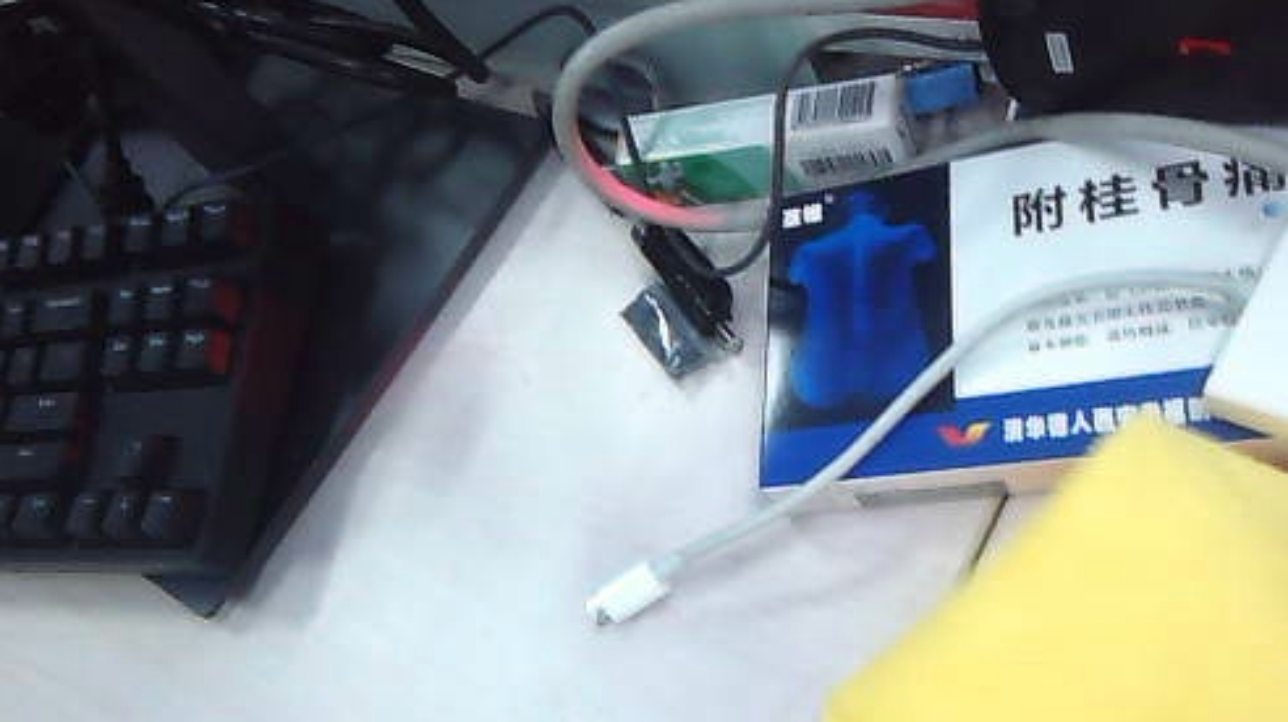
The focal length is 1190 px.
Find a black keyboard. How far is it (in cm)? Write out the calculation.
Pixel: (61, 398)
Endpoints: (54, 231), (54, 566)
Apparent size = 566 - 231 = 335 px
True size: about 13.1 cm
Distance = focal length * true size / apparent size = 1190 * 13.1 / 335 = 46.5 cm
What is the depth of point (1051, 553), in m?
0.263
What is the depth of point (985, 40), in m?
0.316
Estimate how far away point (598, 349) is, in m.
0.400
